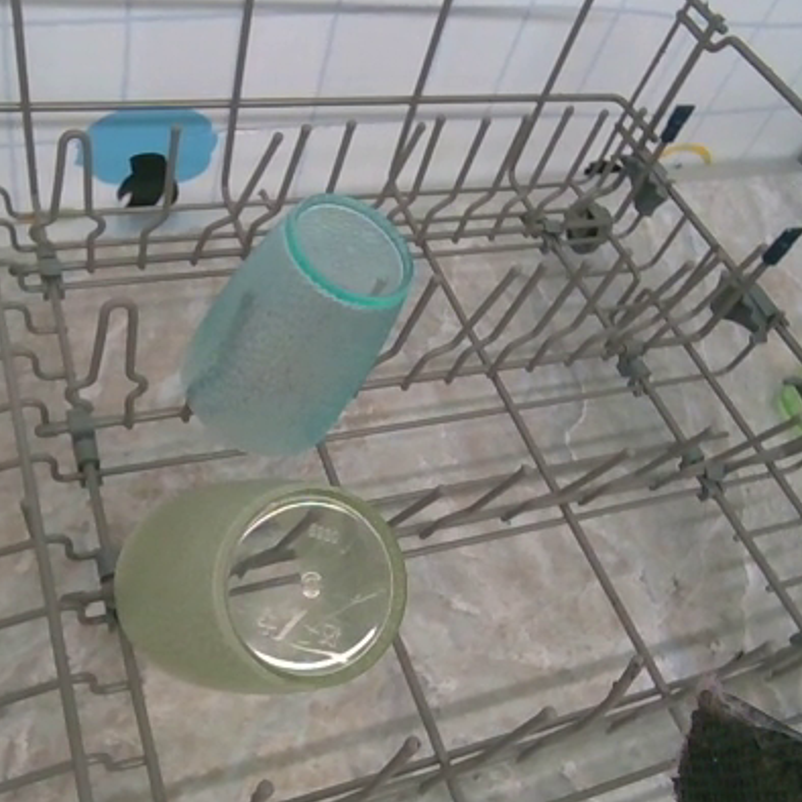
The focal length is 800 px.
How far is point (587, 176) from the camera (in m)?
0.660
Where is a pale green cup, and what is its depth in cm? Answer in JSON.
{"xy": [263, 587], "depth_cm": 21.7}
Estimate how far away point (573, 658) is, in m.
0.383
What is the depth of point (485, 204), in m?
0.578
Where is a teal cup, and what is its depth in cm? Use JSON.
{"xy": [298, 322], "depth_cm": 29.8}
